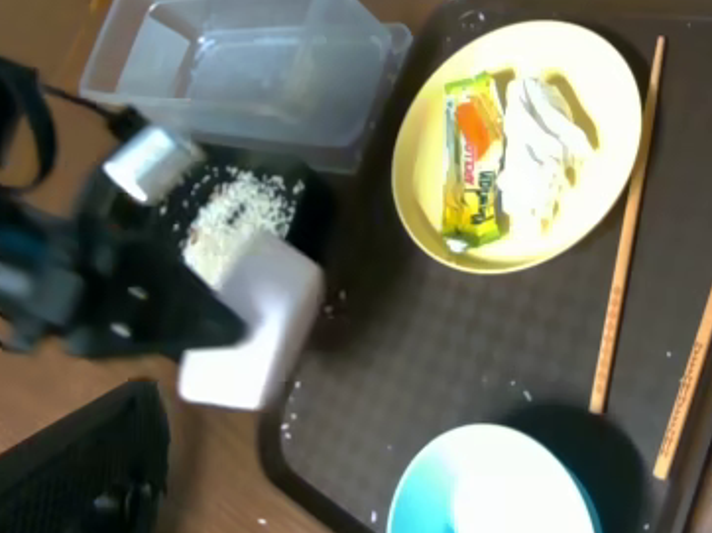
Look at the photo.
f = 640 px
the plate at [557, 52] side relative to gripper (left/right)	Right
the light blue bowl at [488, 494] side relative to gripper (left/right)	Right
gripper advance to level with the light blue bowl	19 centimeters
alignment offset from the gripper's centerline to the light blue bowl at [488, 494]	Right by 3 centimeters; down by 24 centimeters
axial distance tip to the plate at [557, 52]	38 centimeters
